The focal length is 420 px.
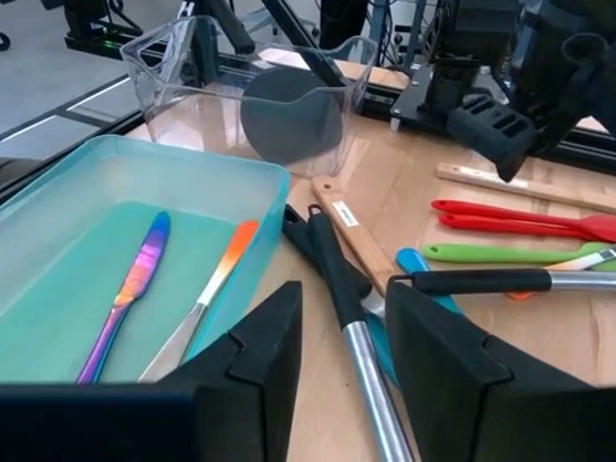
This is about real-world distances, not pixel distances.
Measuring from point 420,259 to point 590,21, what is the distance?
0.667ft

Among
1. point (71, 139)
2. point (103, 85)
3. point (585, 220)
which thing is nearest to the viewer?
point (585, 220)

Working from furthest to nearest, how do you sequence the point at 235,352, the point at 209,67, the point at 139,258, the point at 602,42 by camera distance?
the point at 209,67, the point at 139,258, the point at 602,42, the point at 235,352

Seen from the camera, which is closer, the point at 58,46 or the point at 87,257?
the point at 87,257

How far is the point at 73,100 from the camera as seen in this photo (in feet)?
7.833

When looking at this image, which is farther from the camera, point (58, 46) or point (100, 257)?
point (58, 46)

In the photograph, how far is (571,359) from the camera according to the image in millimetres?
298

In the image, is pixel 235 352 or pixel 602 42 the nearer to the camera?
pixel 235 352

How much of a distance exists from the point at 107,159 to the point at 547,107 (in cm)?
37.1

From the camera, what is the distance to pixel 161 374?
27.5cm

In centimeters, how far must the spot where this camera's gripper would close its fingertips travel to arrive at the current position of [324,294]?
22.7

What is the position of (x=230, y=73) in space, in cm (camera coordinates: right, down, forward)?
(-11.6, -23.4, 61.8)

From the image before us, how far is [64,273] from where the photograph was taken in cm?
33.8

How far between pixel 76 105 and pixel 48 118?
17.9 centimetres

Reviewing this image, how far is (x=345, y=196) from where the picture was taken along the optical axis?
0.434 m

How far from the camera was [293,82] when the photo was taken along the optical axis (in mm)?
462

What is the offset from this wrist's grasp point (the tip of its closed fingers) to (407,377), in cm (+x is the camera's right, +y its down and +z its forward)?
(1.0, 1.4, -2.0)

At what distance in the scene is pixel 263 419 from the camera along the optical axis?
61 mm

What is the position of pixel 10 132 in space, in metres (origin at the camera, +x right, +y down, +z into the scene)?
(-1.501, -0.496, 2.086)

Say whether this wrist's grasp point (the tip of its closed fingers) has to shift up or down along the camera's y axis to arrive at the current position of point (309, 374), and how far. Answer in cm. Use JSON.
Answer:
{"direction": "down", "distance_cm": 7.9}

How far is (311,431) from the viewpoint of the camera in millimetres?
252

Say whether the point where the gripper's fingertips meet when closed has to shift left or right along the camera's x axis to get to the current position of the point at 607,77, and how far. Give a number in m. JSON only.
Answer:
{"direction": "right", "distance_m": 0.156}

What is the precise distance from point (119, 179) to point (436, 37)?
0.376 metres

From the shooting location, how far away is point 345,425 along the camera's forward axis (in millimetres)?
256

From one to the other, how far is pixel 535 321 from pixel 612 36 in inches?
7.94

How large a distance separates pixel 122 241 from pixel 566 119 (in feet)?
1.218

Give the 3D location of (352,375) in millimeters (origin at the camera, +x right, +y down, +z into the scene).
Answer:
(30, 98, 282)
